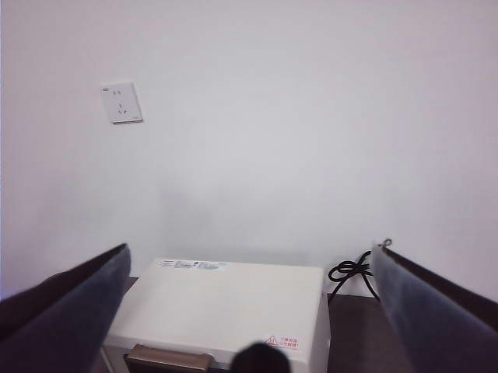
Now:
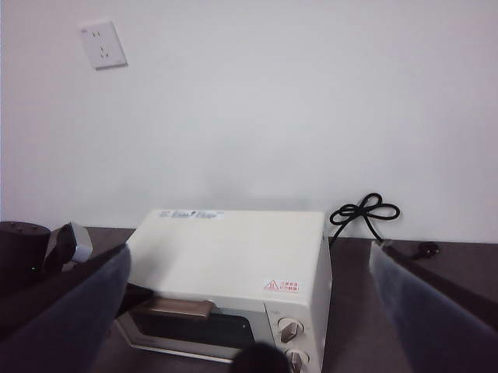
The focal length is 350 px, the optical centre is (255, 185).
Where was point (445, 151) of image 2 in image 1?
[438, 213]
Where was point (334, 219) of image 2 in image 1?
[333, 275]
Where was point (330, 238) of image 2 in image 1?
[329, 295]
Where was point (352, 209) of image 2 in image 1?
[351, 266]
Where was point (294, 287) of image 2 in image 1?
[293, 344]
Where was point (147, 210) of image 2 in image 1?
[147, 258]
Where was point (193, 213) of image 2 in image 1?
[195, 263]
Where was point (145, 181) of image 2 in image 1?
[149, 229]
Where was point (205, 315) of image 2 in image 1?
[204, 368]
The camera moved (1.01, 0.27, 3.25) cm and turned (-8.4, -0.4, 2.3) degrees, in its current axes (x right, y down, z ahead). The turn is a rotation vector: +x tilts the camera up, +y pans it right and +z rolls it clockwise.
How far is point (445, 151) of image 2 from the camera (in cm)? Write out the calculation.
In image 1: (438, 213)
Lens distortion: small
Corrected for the turn = (438, 213) rotated by (8.4, 0.4, -2.3) degrees = (441, 154)
Parallax in x = 441 − 445 = -4 px, too small to triangulate
Depth ≈ 69.0 cm
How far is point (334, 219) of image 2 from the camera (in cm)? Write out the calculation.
In image 1: (333, 275)
Lens distortion: small
Corrected for the turn = (333, 275) rotated by (8.4, 0.4, -2.3) degrees = (336, 219)
Parallax in x = 336 − 334 = 2 px, too small to triangulate
Depth ≈ 81.1 cm
